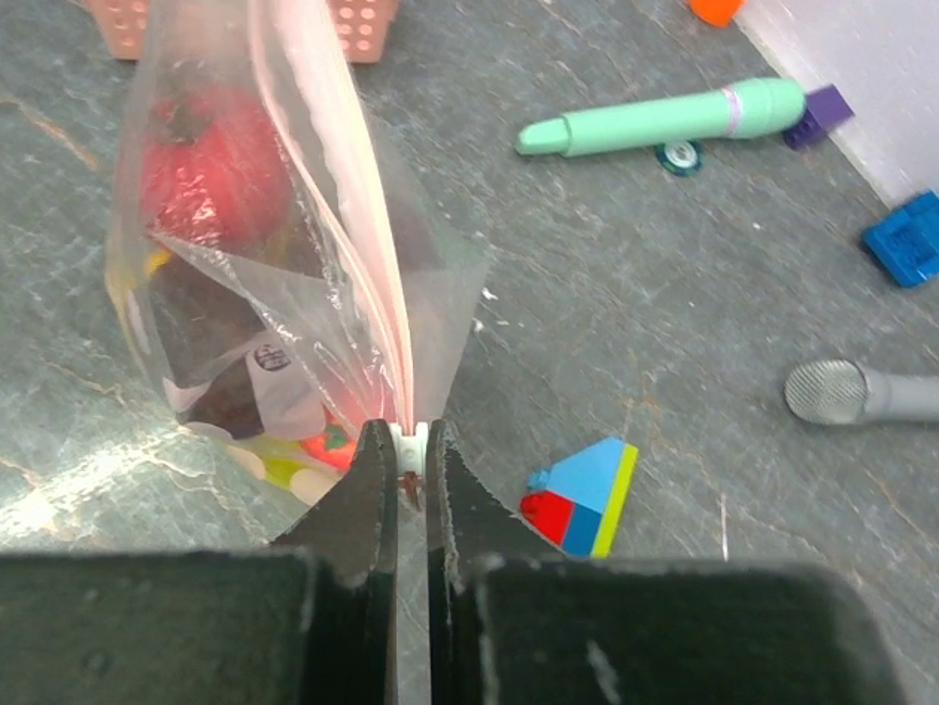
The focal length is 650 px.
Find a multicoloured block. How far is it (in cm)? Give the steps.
Position in the image: (577, 491)
Edge pixels: (531, 476), (621, 506)
Size in the image = sqrt((621 - 531)**2 + (506 - 476)**2) = 95 px
Actual size ~ 5.6 cm
Distance from the camera = focal length * actual size / size in the image = 650 * 5.6 / 95 = 38.3 cm
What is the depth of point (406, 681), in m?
0.082
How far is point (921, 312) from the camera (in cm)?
50.7
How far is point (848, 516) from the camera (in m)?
0.444
